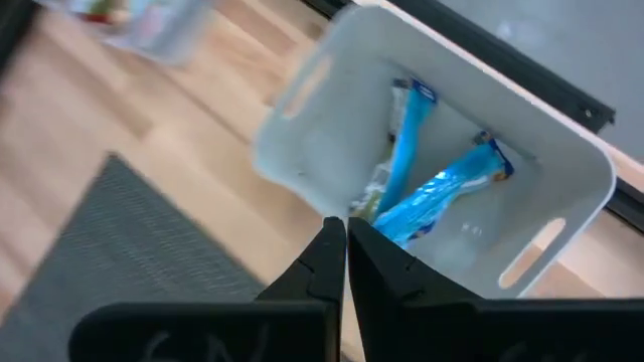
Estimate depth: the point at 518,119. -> About 21.8cm.
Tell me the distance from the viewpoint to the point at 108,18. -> About 31.1cm.
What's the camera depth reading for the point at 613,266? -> About 24.8cm.
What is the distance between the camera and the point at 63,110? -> About 36.5cm.
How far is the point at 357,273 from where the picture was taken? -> About 8.9cm.
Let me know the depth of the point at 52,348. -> About 36.0cm.
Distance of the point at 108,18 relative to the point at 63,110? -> About 12.7cm.
